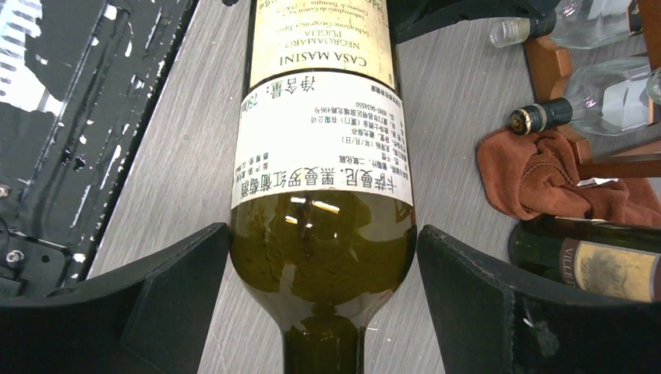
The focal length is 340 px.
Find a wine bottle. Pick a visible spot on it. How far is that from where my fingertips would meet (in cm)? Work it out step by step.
Where the fingertips would meet: pixel (319, 232), depth ≈ 14.9 cm
Wine bottle: pixel (606, 107), depth ≈ 32.9 cm
Ahead = object depth − fingertip depth = 32.9 − 14.9 = 18.0 cm
Right of the fingertips ≈ 28.0 cm
Down from the fingertips ≈ -10.1 cm
Total distance = √(ahead² + right² + down²) = √(18.0² + 28.0² + (-10.1)²) = 34.8 cm
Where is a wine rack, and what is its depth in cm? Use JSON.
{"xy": [634, 163], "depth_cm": 29.3}
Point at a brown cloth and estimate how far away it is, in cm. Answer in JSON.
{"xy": [526, 164], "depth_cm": 35.5}
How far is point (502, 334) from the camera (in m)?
0.08
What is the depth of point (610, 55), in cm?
40.3
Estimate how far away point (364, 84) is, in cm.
12.4
